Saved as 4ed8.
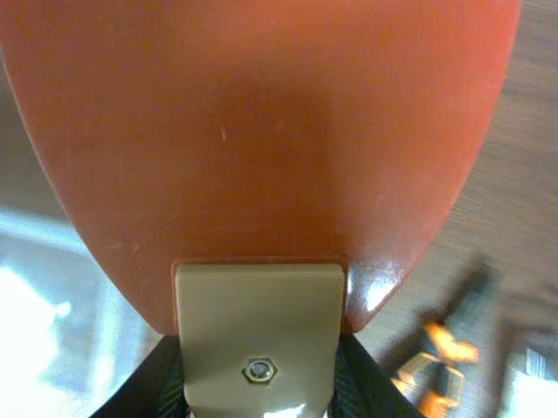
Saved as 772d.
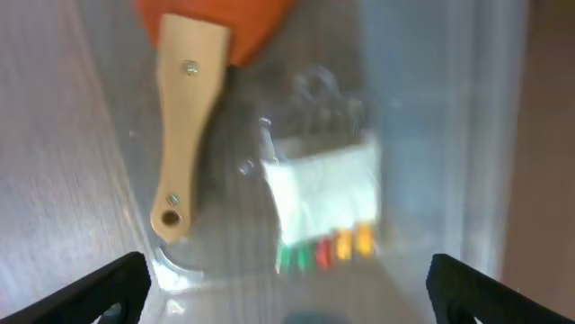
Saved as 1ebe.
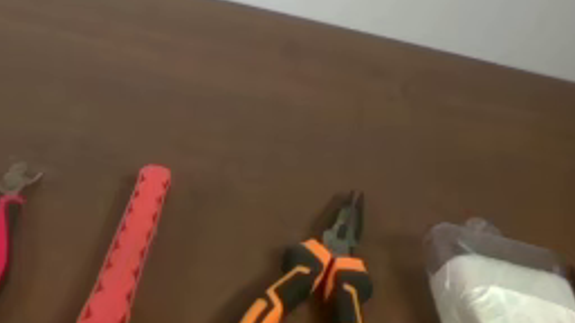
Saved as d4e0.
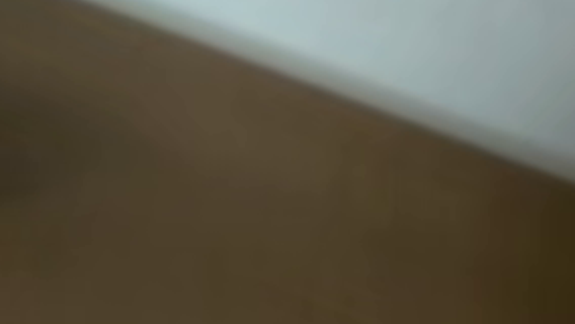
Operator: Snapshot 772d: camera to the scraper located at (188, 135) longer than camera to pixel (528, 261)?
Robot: no
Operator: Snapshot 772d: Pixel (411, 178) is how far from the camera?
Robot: Pixel (411, 178) has a depth from the camera of 207 millimetres.
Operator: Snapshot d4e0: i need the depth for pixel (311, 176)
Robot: The estimated depth of pixel (311, 176) from the camera is 624 millimetres.
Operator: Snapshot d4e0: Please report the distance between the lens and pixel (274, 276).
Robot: The picture puts pixel (274, 276) at a depth of 544 millimetres.
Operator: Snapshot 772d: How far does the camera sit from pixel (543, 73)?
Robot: As far as I can tell, pixel (543, 73) is 197 millimetres from the camera.
